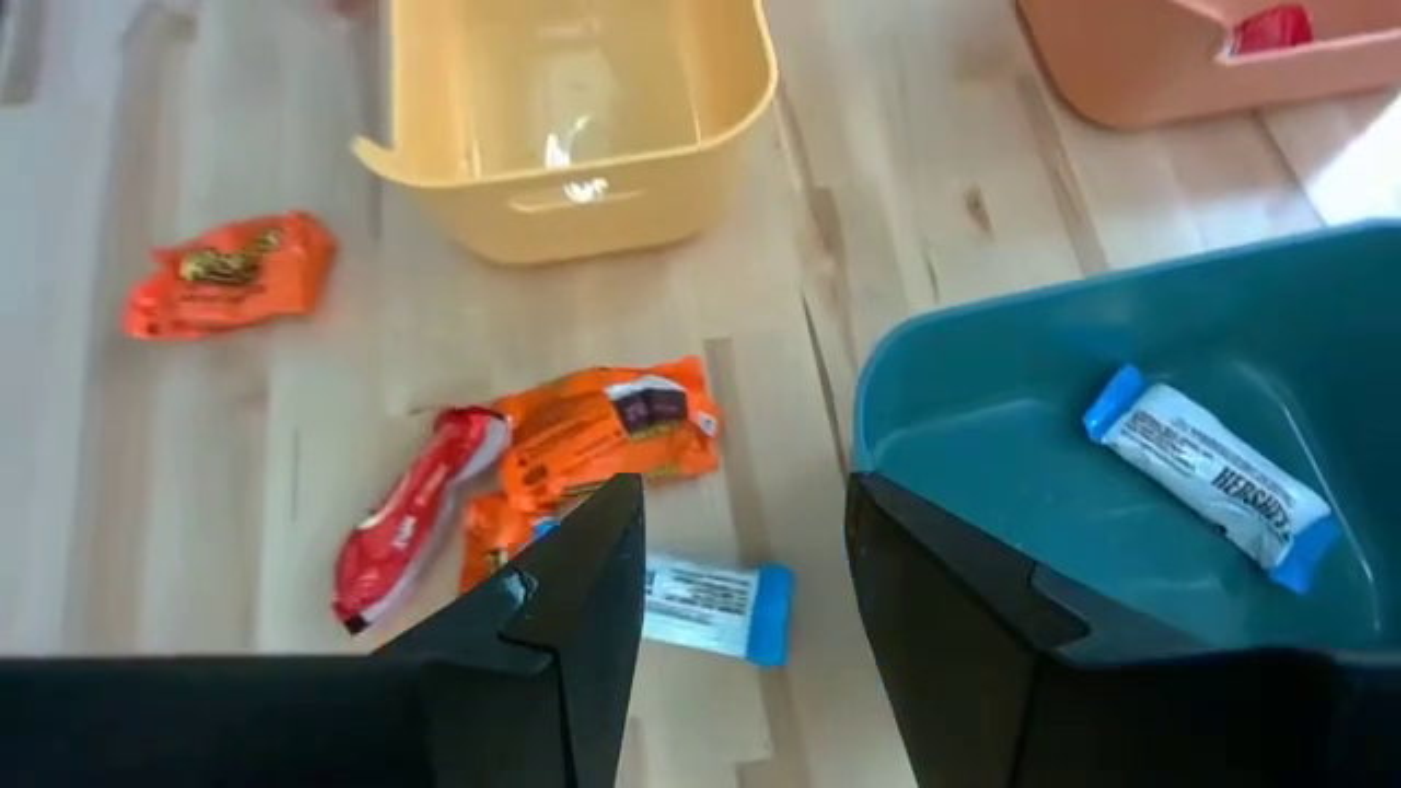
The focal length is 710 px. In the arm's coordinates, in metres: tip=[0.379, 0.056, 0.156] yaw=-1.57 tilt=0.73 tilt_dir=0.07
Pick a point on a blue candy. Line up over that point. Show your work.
Blue candy: at (705, 603)
Where the gripper would land: (758, 596)
Offset right in the picture ≈ -0.018 m
Offset up in the picture ≈ -0.003 m
Picture right, in the arm's axes = (cos(yaw), sin(yaw)) = (cos(-1.57), sin(-1.57)) = (0.001, -1.000)
Picture up, in the arm's axes = (-sin(yaw), cos(yaw)) = (1.000, 0.001)
Move = offset right · picture right + offset up · picture up = -0.018 · (0.001, -1.000) + (-0.003) · (1.000, 0.001) = (-0.003, 0.018) m
New position = tip + move = (0.379, 0.056) + (-0.003, 0.018) = (0.376, 0.074) m
Distance to move = √((-0.003)² + 0.018²) = 0.018 m
Lined up to begin with (within 0.02 m)? 0.018 < 0.02, so yes
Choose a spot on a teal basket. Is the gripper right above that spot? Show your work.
Teal basket: at (1029, 395)
Where the gripper would land: (758, 596)
Offset right in the picture ≈ 0.107 m
Offset up in the picture ≈ 0.074 m
Picture right, in the arm's axes = (cos(yaw), sin(yaw)) = (cos(-1.57), sin(-1.57)) = (0.001, -1.000)
Picture up, in the arm's axes = (-sin(yaw), cos(yaw)) = (1.000, 0.001)
Move = offset right · picture right + offset up · picture up = 0.107 · (0.001, -1.000) + 0.074 · (1.000, 0.001) = (0.074, -0.107) m
New position = tip + move = (0.379, 0.056) + (0.074, -0.107) = (0.453, -0.051) m
Distance to move = √(0.074² + (-0.107)²) = 0.130 m
Lined up (within 0.02 m)? 0.130 ≥ 0.02, so no
